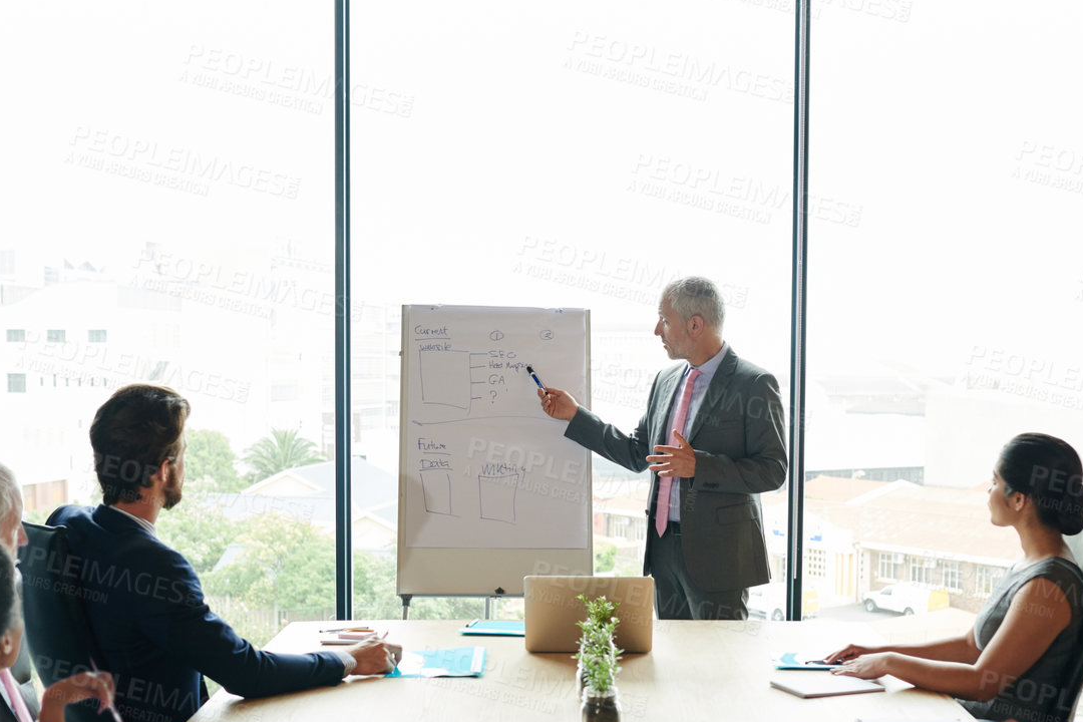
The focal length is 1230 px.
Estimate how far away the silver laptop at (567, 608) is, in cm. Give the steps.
Edge pixels: (524, 614), (654, 614)
Physical size ≈ 31.8 cm
Apparent size = 654 - 524 = 130 px
Depth = focal length * physical size / apparent size = 1230 * 31.8 / 130 = 300.9 cm
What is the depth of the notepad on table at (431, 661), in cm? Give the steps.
Edge pixels: (394, 666), (485, 665)
Physical size ≈ 21.4 cm
Apparent size = sqrt((485 - 394)^2 + (666 - 665)^2) = 91 px
Depth = focal length * physical size / apparent size = 1230 * 21.4 / 91 = 289.3 cm
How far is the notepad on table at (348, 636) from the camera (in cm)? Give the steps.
Edge pixels: (319, 638), (386, 634)
Physical size ≈ 16.5 cm
Apparent size = sqrt((386 - 319)^2 + (638 - 634)^2) = 67 px
Depth = focal length * physical size / apparent size = 1230 * 16.5 / 67 = 302.9 cm
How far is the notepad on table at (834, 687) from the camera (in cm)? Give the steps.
Edge pixels: (770, 684), (884, 687)
Physical size ≈ 24.9 cm
Apparent size = sqrt((884 - 770)^2 + (687 - 684)^2) = 114 px
Depth = focal length * physical size / apparent size = 1230 * 24.9 / 114 = 268.7 cm
